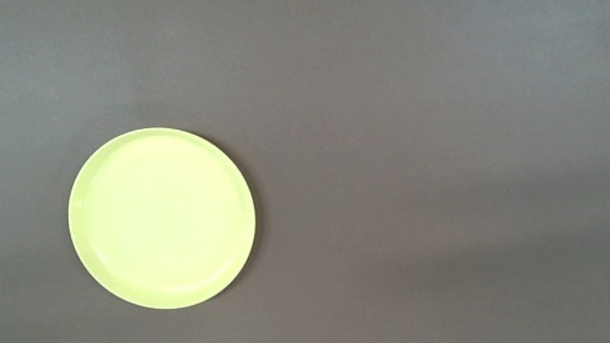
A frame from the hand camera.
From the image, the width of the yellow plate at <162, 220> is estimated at one hundred eighty-six millimetres.
